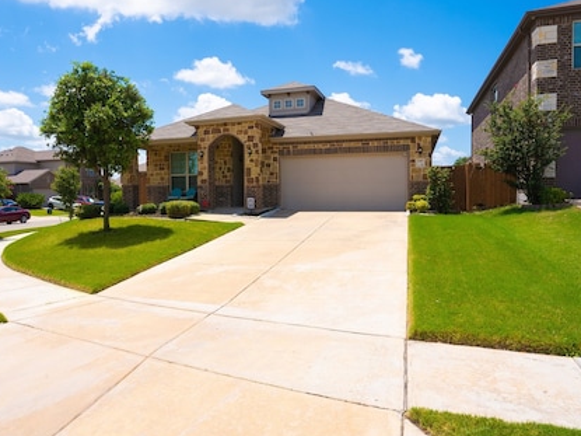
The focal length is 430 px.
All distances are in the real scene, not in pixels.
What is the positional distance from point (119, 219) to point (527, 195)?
49.7 ft

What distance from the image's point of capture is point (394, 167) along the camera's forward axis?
19.3 m

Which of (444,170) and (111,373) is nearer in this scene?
(111,373)

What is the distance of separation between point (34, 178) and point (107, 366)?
53981 mm

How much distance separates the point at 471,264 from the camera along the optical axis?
29.1ft

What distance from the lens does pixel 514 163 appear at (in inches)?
585

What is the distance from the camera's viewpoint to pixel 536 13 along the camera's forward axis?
52.0 feet

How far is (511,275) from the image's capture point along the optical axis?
8.01m

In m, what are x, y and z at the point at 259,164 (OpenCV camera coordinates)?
(-1.43, -2.40, 19.16)

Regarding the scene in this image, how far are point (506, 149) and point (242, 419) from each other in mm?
13998

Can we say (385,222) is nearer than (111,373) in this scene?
No

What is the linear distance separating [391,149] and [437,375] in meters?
15.6

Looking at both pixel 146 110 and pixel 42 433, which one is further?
pixel 146 110

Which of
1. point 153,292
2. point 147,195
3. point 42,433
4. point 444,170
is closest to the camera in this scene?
point 42,433

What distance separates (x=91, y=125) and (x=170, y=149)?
890 cm

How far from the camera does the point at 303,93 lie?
926 inches

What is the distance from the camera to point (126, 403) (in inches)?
155

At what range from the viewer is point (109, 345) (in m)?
5.32

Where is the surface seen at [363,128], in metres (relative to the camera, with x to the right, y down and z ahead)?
(3.22, -4.06, 19.72)

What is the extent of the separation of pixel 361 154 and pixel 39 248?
13.4m

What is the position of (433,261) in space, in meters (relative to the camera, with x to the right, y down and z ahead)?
(2.93, 0.89, 9.27)

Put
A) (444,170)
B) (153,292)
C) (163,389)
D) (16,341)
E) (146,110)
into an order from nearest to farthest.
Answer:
(163,389) → (16,341) → (153,292) → (146,110) → (444,170)

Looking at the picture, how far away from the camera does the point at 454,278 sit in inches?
314
